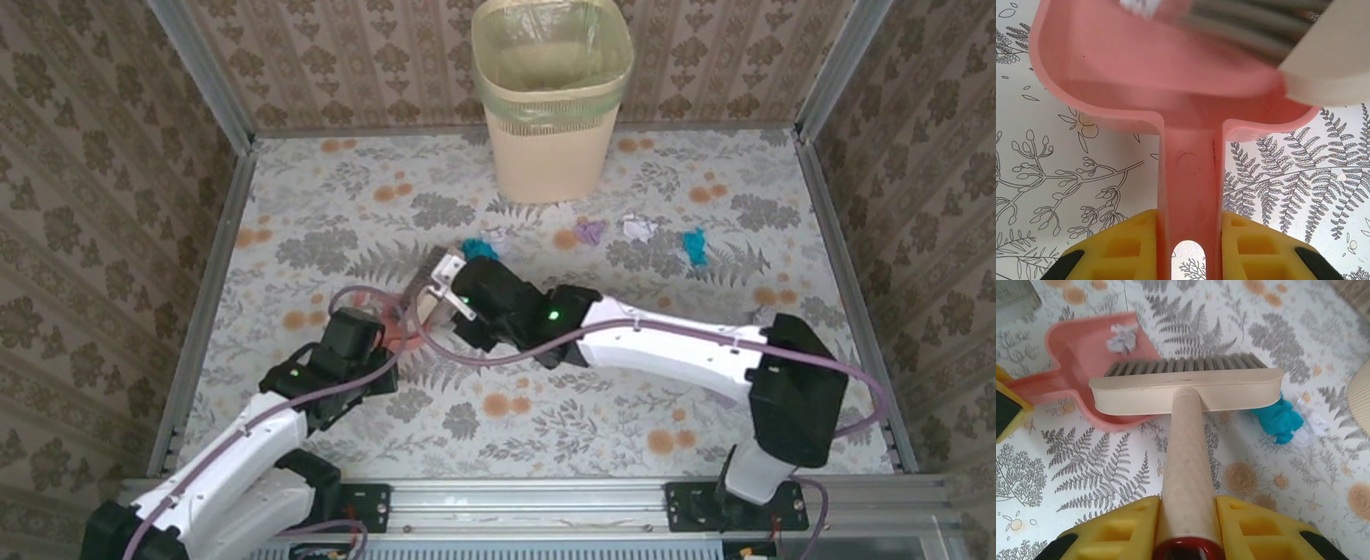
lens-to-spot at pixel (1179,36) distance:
14 centimetres
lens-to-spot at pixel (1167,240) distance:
7 centimetres
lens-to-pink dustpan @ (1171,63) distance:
13 centimetres
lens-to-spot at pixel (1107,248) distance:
7 centimetres
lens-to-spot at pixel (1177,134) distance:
9 centimetres
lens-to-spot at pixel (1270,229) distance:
7 centimetres
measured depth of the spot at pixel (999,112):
13 centimetres
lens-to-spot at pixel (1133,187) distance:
14 centimetres
